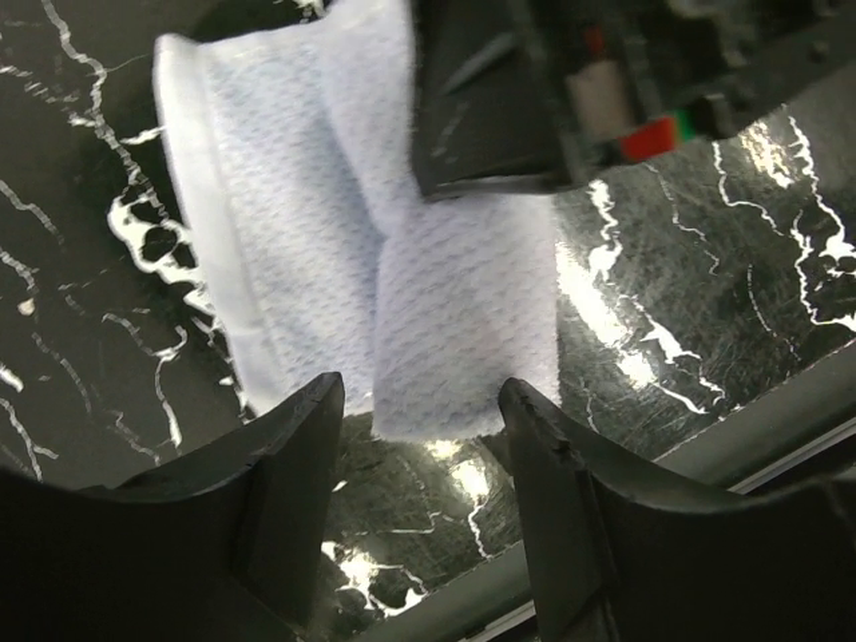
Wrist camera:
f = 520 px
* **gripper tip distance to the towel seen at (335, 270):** 55 mm.
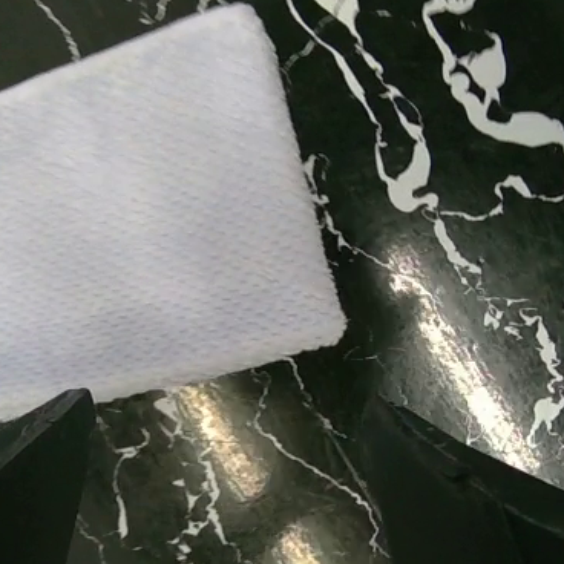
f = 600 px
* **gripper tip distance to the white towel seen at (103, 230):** 115 mm.
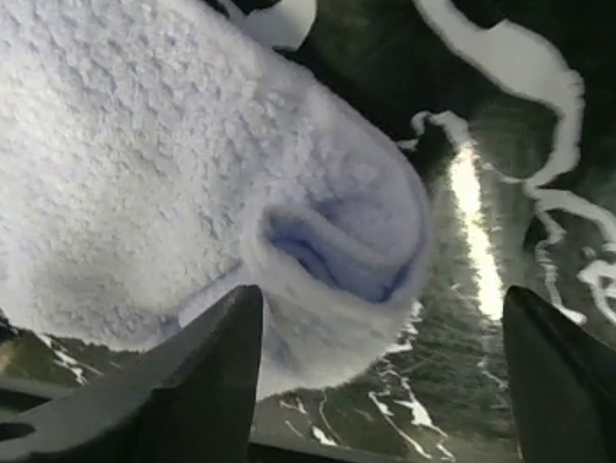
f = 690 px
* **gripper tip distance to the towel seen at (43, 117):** 81 mm.
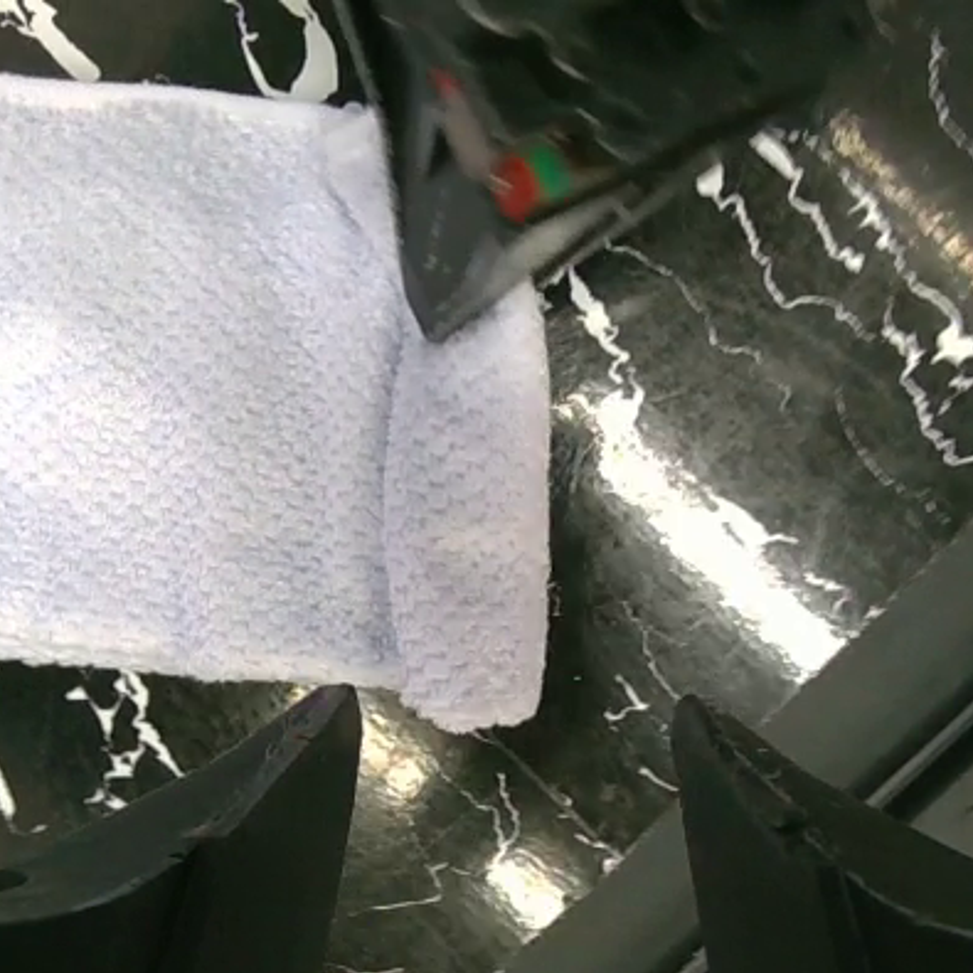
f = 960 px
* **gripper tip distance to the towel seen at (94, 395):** 132 mm.
